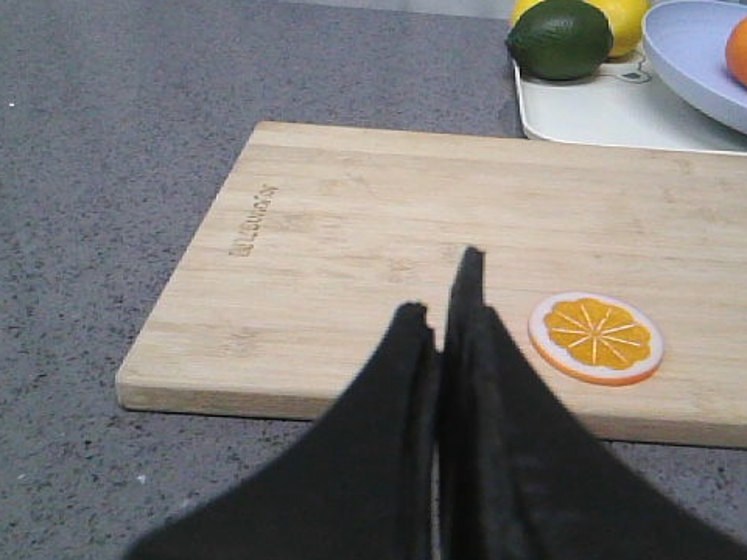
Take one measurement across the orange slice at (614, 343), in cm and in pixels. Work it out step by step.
Actual size ~ 5.7 cm
Endpoints: (530, 322), (661, 355)
Apparent size = sqrt((661 - 530)**2 + (355 - 322)**2) = 135 px
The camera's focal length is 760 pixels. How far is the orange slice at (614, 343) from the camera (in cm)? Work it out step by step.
Depth = focal length * actual size / apparent size = 760 * 5.7 / 135 = 32.1 cm
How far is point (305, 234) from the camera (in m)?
0.39
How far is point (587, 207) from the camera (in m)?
0.43
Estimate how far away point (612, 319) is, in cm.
34.3
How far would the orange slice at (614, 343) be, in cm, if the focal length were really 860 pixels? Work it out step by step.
Depth = focal length * actual size / apparent size = 860 * 5.7 / 135 = 36.3 cm
